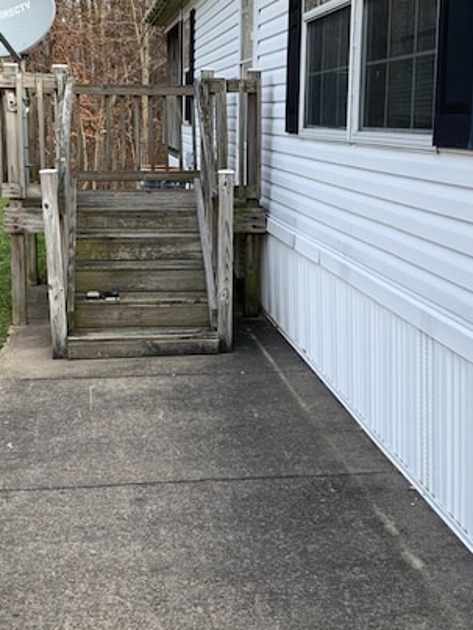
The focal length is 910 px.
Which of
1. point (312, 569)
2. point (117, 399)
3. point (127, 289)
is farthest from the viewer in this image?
point (127, 289)

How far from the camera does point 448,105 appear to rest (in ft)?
11.4

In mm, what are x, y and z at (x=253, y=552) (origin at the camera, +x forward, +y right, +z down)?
(3506, 64, 889)

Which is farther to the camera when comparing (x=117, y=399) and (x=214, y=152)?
(x=214, y=152)

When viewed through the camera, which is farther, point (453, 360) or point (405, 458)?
point (405, 458)

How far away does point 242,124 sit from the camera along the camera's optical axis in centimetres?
723

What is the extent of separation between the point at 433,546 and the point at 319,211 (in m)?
2.60

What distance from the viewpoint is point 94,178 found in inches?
287

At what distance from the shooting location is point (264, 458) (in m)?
4.45

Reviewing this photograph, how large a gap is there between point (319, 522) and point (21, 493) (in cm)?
129

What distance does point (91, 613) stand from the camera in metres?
3.08

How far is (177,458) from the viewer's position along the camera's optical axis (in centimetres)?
442

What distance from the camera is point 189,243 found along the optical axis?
703 cm

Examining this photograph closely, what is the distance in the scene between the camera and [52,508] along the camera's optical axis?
386cm

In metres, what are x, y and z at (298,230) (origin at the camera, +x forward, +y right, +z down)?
(6.25, 0.43, -0.58)

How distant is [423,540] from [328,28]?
3.16 meters

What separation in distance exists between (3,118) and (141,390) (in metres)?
2.83

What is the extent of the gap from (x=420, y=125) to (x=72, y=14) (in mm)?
19254

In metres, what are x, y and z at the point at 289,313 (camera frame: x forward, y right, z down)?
(6.73, 0.39, -0.02)

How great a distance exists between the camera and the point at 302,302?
20.7 ft

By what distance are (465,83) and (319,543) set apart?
1.82 meters

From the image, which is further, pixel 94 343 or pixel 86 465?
pixel 94 343

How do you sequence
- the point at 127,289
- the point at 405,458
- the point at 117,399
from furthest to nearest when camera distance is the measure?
the point at 127,289, the point at 117,399, the point at 405,458
